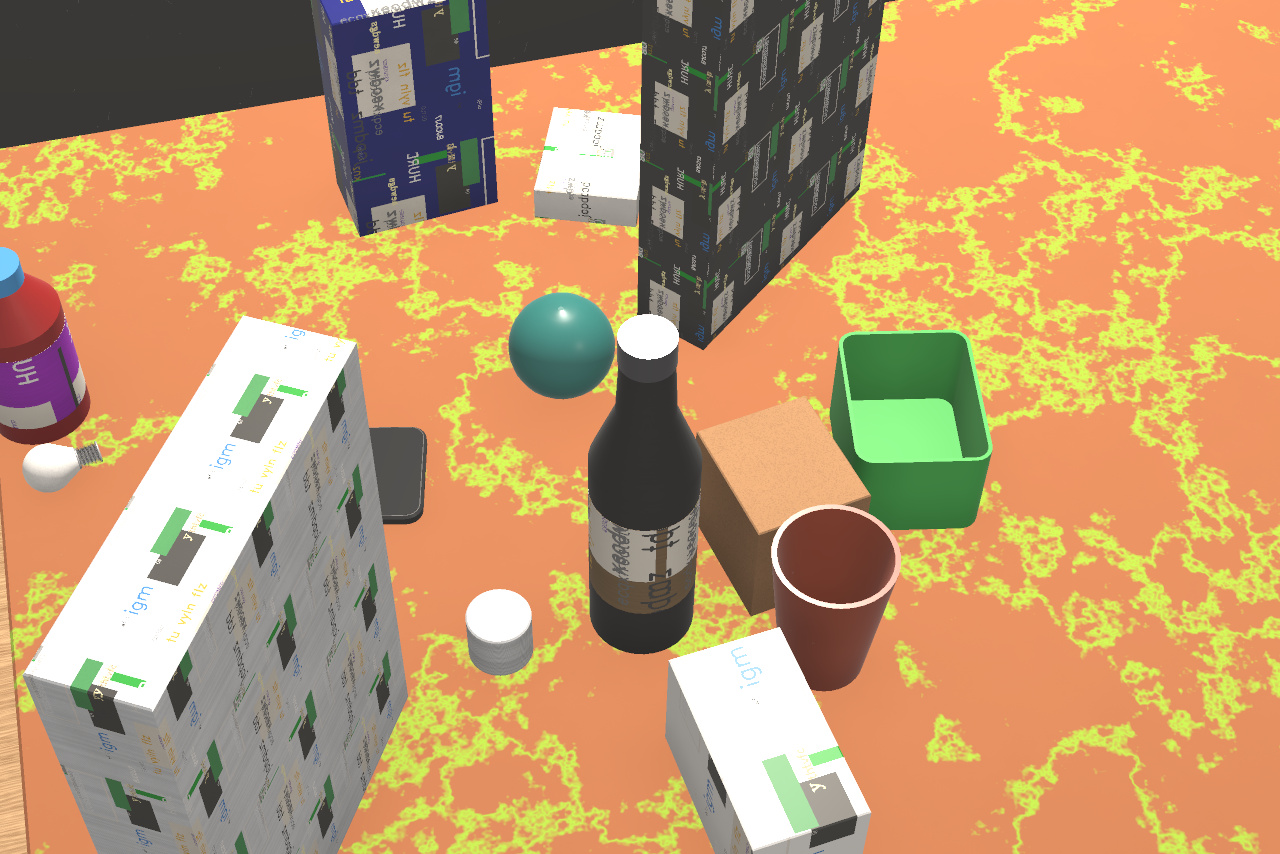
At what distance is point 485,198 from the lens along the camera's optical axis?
1.316 m

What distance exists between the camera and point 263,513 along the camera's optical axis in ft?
2.559

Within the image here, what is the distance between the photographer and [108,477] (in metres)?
1.160

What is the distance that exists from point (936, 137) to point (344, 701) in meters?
0.657

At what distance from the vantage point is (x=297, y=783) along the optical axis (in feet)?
2.971

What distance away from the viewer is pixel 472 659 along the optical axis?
107.2 cm

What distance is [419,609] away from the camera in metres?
1.100

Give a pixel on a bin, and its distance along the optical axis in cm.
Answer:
[913,419], 119.5 cm

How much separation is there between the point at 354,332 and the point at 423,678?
0.274 m

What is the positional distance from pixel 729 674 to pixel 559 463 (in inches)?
9.33

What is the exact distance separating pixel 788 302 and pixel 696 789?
0.384m

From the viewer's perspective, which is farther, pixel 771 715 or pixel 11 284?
pixel 11 284

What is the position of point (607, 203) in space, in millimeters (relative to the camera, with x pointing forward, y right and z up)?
(1295, -22, 152)

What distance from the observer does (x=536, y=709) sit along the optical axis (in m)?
1.057

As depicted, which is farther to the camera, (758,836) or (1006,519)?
(1006,519)

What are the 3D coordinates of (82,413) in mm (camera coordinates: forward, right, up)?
(1185, -347, 8)

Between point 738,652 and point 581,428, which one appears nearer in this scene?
point 738,652

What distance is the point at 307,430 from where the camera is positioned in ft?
2.650
